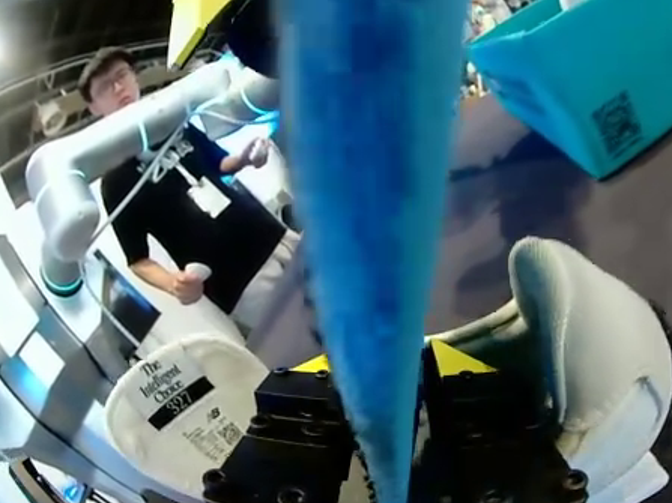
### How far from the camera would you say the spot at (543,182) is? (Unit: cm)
Approx. 26cm.

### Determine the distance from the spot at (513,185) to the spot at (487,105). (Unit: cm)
Approx. 38cm.

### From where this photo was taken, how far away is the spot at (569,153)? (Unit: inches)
Approx. 9in.

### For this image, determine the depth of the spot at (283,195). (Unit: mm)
Approx. 3814mm.

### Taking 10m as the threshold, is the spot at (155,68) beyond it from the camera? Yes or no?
No.

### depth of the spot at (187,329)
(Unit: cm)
Approx. 260cm.

